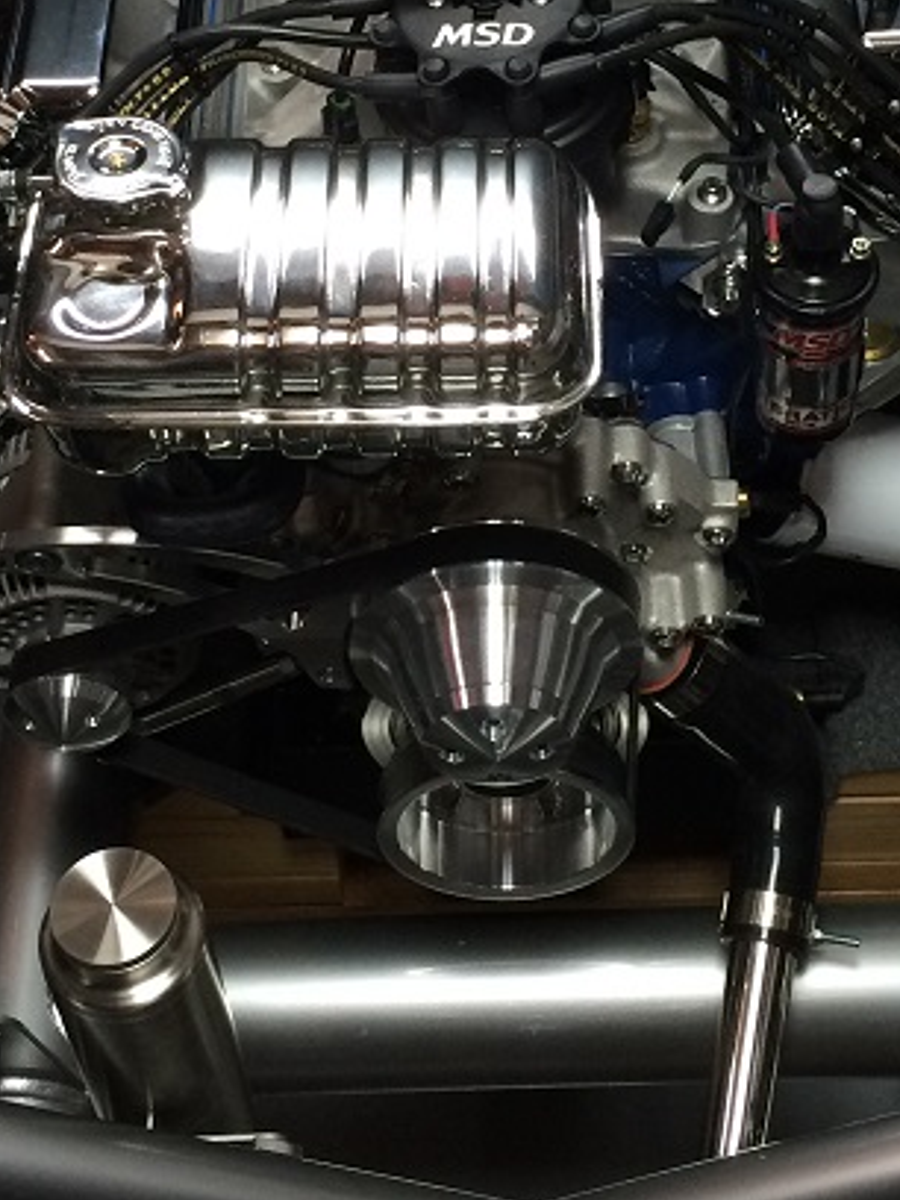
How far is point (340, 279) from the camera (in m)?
1.110
